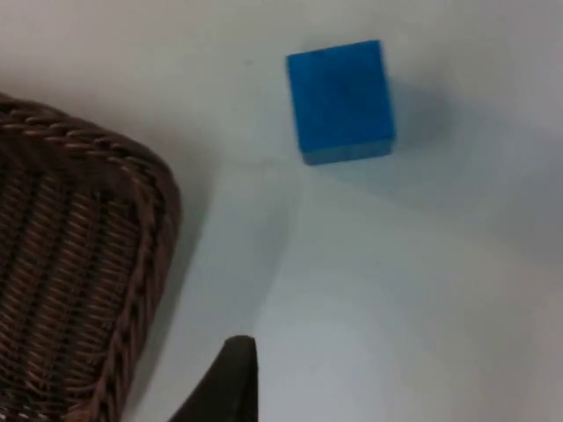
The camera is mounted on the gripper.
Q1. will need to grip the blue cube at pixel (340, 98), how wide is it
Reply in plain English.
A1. Width-wise, the blue cube at pixel (340, 98) comes in at 4.8 centimeters.

